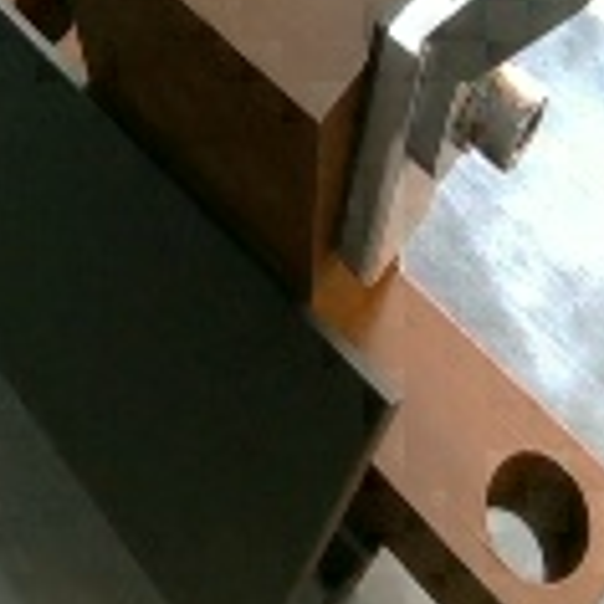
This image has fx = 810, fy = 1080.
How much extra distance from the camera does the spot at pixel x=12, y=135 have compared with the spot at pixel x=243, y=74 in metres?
0.046 m

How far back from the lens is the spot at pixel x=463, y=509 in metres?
0.166 m

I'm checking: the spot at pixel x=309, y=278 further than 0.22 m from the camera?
no

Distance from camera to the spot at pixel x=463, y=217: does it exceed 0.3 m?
yes

